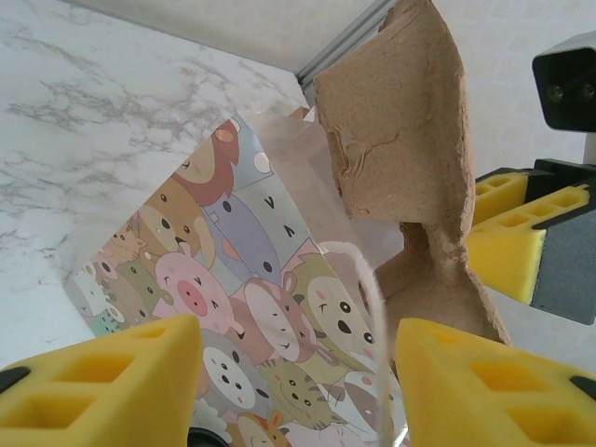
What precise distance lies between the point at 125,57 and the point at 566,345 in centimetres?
82.9

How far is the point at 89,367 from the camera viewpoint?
0.07 m

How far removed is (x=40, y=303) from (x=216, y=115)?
0.36m

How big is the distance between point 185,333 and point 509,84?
0.72 meters

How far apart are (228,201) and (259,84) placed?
57.6 cm

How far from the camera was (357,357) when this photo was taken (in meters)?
0.17

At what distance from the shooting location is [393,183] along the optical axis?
145 mm

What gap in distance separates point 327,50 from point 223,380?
752mm

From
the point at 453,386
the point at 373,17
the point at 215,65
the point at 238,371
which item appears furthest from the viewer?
the point at 373,17

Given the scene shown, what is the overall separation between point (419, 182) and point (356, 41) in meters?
0.74

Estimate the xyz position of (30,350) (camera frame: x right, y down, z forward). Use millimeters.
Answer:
(-213, 103, 288)

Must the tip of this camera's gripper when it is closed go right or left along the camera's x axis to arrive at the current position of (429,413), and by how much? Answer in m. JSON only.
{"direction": "right", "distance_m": 0.026}

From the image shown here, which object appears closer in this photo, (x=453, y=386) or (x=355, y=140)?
(x=453, y=386)

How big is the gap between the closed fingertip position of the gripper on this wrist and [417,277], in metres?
0.08

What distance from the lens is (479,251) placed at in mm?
160

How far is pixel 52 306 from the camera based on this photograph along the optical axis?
31.1cm

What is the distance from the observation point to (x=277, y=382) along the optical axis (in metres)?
0.21

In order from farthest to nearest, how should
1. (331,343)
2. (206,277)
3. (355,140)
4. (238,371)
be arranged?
(238,371) → (206,277) → (331,343) → (355,140)

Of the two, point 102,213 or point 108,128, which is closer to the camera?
point 102,213

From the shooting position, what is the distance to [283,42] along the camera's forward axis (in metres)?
0.73

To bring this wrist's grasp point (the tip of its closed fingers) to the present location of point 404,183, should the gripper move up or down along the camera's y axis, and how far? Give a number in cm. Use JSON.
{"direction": "up", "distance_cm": 4.5}

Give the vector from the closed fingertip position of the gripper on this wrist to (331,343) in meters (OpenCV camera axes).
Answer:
(0.016, 0.029, 0.080)

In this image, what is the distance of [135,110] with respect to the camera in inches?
18.09

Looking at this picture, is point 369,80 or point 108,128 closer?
point 369,80

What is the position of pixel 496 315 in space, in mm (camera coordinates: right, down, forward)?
(80, 37, 144)

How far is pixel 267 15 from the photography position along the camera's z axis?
2.112 feet

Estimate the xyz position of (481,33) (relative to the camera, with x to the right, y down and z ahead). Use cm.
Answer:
(33.0, -33.5, 64.2)
